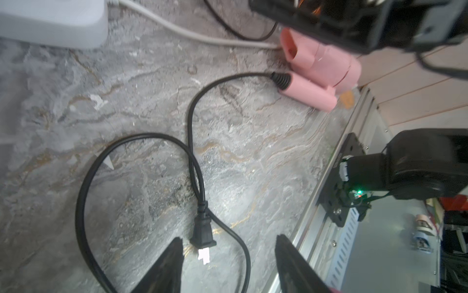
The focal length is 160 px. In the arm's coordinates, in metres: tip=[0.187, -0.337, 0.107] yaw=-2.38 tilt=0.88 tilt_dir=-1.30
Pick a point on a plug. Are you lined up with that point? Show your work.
Plug: pixel (202, 240)
Spot straight below the gripper: (191, 225)
Error right in the image ~ 0.007 m
Error up in the image ~ -0.010 m
Image right, in the arm's axes = (cos(yaw), sin(yaw)) = (cos(-2.38), sin(-2.38)) = (-0.724, -0.690)
Image up, in the arm's axes = (-sin(yaw), cos(yaw)) = (0.690, -0.724)
Move = error right * image right + error up * image up = 0.007 * (-0.724, -0.690) + (-0.010) * (0.690, -0.724) = (-0.012, 0.002) m
Target = tip + move = (0.187, -0.337) + (-0.012, 0.002) = (0.175, -0.335) m
Length of the move = sqrt((-0.012)**2 + 0.002**2) = 0.012 m
Lined up (within 0.02 m)? 0.012 < 0.02, so yes
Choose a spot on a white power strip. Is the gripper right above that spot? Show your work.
White power strip: pixel (69, 23)
Spot straight below the gripper: (191, 225)
Error right in the image ~ -0.110 m
Error up in the image ~ 0.142 m
Image right, in the arm's axes = (cos(yaw), sin(yaw)) = (cos(-2.38), sin(-2.38)) = (-0.724, -0.690)
Image up, in the arm's axes = (-sin(yaw), cos(yaw)) = (0.690, -0.724)
Move = error right * image right + error up * image up = -0.110 * (-0.724, -0.690) + 0.142 * (0.690, -0.724) = (0.178, -0.027) m
Target = tip + move = (0.187, -0.337) + (0.178, -0.027) = (0.365, -0.364) m
Length of the move = sqrt(0.178**2 + (-0.027)**2) = 0.180 m
Lined up (within 0.02 m)? 0.180 >= 0.02, so no
